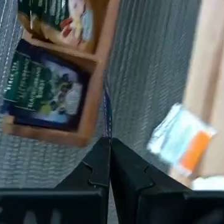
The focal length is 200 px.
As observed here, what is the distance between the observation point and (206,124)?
274mm

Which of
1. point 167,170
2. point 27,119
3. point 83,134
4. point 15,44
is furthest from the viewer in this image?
point 167,170

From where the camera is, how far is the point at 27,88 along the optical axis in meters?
0.16

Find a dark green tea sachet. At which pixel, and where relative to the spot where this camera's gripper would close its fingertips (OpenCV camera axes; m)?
[43, 86], offset (-0.061, -0.042, 0.062)

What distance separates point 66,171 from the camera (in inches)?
8.94

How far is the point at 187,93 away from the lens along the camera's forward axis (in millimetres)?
267

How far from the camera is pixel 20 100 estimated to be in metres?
0.16

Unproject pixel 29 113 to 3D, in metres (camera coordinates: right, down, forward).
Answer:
(-0.070, 0.001, 0.166)

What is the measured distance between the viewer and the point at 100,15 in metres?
0.21

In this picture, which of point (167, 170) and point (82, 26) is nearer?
point (82, 26)

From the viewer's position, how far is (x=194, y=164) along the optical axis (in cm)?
26.8

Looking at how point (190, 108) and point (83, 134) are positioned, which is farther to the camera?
point (190, 108)

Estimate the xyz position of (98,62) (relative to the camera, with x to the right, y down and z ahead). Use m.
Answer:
(-0.013, -0.046, 0.189)

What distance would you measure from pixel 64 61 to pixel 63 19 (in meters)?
0.04

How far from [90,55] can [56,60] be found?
0.03 m

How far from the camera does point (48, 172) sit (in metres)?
0.22

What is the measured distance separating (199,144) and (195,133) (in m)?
0.02

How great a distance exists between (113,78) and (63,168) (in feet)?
0.40
